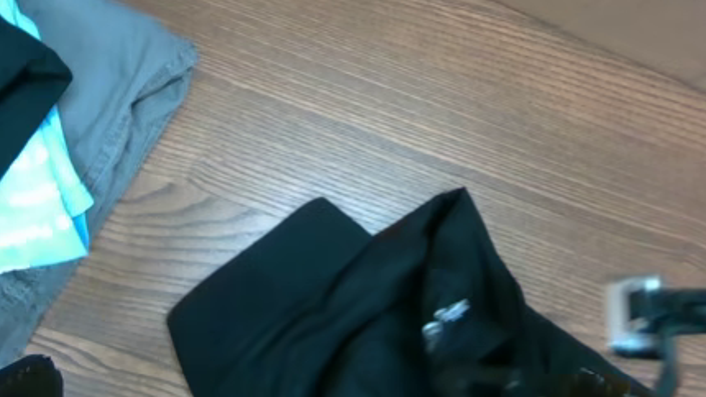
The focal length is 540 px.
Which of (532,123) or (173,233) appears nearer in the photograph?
(173,233)

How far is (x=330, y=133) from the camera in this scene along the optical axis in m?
0.427

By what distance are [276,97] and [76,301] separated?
20.9 cm

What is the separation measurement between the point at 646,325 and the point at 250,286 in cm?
24.4

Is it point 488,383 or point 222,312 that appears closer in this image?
point 488,383

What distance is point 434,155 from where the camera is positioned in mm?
449

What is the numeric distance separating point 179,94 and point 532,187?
0.991ft

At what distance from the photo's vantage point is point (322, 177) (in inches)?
16.45

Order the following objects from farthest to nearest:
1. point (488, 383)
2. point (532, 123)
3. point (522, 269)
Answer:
point (532, 123) → point (522, 269) → point (488, 383)

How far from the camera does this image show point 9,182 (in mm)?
282

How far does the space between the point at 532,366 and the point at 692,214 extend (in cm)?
23.4

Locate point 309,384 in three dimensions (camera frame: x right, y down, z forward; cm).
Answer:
(-3.1, 13.1, 37.3)

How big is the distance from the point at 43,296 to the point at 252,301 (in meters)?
0.134

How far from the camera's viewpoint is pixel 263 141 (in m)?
0.410

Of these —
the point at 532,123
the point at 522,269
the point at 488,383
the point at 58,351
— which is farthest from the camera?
the point at 532,123

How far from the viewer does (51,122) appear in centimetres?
29.5

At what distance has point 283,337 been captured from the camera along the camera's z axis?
376 mm

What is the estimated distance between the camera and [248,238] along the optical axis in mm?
392

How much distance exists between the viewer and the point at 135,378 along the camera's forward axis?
0.353 metres

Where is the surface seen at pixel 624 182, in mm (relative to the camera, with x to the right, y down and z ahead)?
(245, -14, 498)

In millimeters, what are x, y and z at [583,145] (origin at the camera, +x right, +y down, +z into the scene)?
(207, -48, 494)

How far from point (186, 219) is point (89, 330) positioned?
100 millimetres

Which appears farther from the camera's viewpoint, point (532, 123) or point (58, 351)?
point (532, 123)
